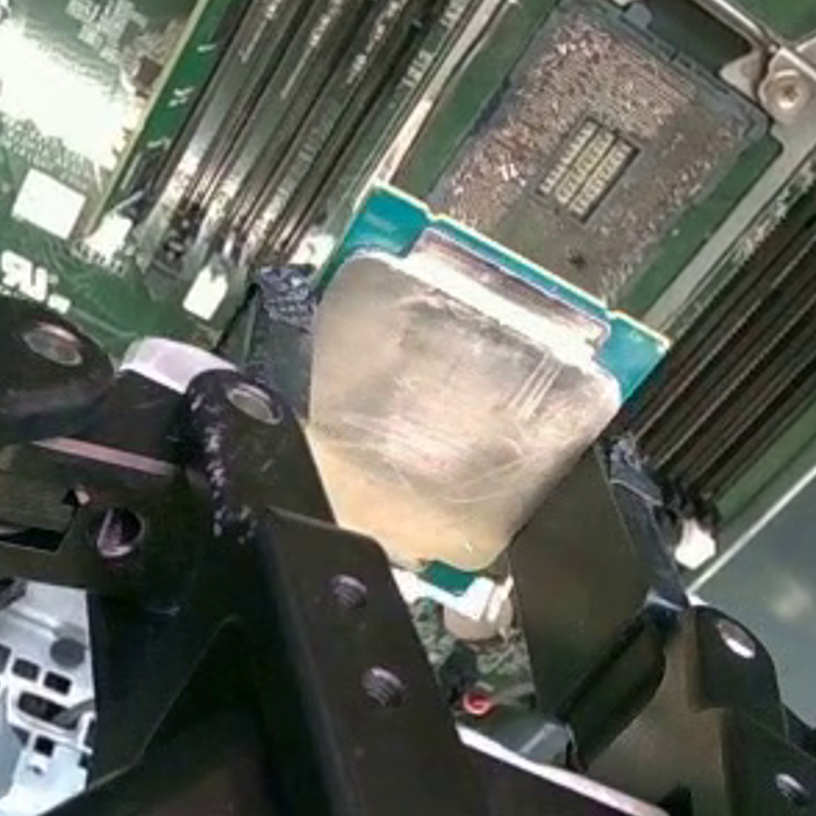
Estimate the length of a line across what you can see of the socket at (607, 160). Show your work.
Actual size ≈ 4.8 cm
Edge pixels: (501, 88), (684, 213)
Size in the image = √((684 - 501)² + (213 - 88)²) = 222 px
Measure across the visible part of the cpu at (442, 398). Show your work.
Actual size ≈ 4.0 cm
Edge pixels: (312, 325), (561, 465)
Size in the image = √((561 - 312)² + (465 - 325)²) = 286 px
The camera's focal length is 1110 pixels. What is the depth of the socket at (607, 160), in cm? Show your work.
Distance = focal length · actual size / size in the image = 1110 · 4.8 / 222 = 24.0 cm
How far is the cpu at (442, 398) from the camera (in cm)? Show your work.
Distance = focal length · actual size / size in the image = 1110 · 4.0 / 286 = 15.5 cm
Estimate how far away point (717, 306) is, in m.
0.250
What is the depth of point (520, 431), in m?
0.148
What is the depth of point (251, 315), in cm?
13.8
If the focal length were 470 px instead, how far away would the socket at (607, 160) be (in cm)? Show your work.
Distance = focal length · actual size / size in the image = 470 · 4.8 / 222 = 10.2 cm
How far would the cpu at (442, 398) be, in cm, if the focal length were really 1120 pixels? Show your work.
Distance = focal length · actual size / size in the image = 1120 · 4.0 / 286 = 15.7 cm
